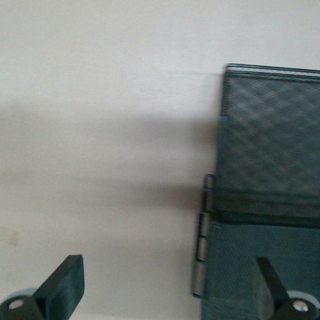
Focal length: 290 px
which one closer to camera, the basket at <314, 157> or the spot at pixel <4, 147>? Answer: The basket at <314, 157>
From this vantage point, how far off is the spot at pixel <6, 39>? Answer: 386 millimeters
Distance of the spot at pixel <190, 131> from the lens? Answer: 373 millimeters
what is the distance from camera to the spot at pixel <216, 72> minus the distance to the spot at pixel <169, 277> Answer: -66 millimeters
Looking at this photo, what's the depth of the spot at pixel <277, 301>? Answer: 109 millimeters
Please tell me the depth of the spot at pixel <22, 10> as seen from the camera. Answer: 376 millimeters
